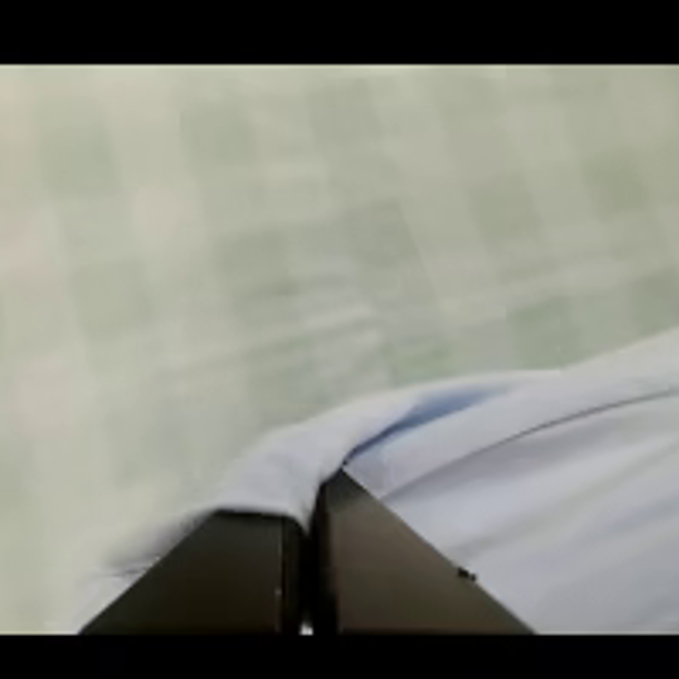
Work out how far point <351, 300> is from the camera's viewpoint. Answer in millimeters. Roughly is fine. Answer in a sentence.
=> Measured from the camera, point <351, 300> is 458mm away.
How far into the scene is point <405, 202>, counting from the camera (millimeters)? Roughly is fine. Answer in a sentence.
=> The depth at point <405, 202> is 481mm.
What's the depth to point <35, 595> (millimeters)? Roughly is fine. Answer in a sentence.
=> Looking through the camera, point <35, 595> is about 386mm away.
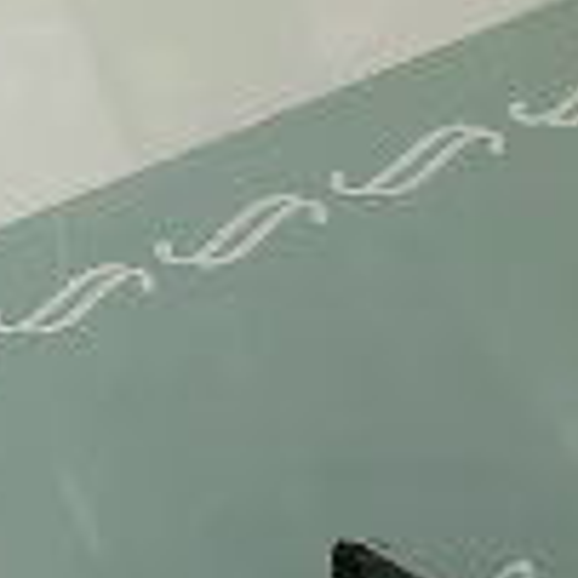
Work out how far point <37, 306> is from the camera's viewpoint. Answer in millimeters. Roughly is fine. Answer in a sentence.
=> Measured from the camera, point <37, 306> is 261mm away.
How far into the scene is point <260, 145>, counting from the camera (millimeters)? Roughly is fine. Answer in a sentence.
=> The depth at point <260, 145> is 259mm.
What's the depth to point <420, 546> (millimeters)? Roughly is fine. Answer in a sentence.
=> Looking through the camera, point <420, 546> is about 291mm away.
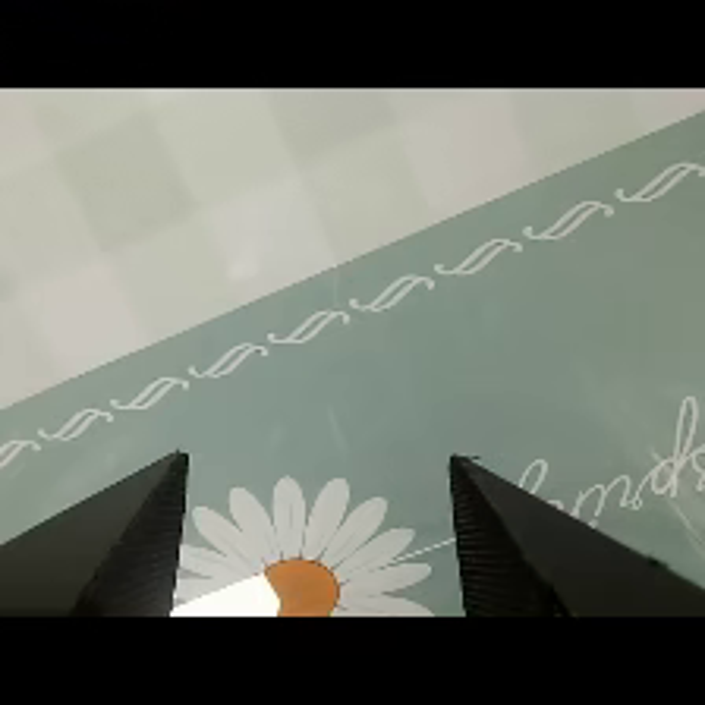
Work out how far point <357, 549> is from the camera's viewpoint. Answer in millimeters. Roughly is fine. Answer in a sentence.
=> Measured from the camera, point <357, 549> is 334mm away.
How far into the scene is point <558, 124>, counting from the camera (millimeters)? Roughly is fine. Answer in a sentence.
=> The depth at point <558, 124> is 271mm.
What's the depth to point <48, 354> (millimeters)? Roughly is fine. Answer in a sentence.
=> Looking through the camera, point <48, 354> is about 300mm away.
